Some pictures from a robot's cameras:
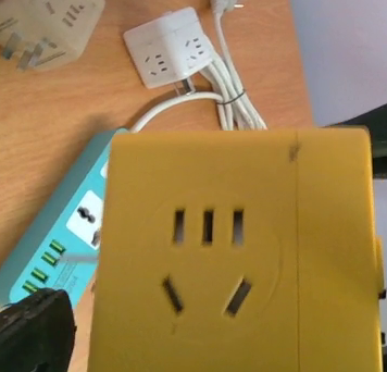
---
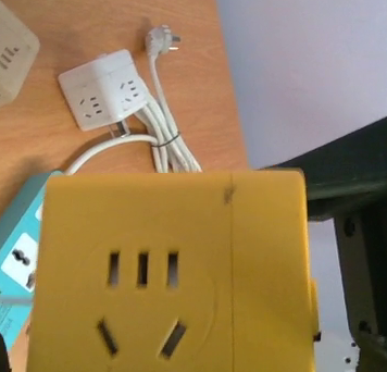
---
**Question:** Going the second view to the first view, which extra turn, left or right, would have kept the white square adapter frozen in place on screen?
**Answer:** right

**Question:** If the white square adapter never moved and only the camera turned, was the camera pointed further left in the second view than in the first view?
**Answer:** no

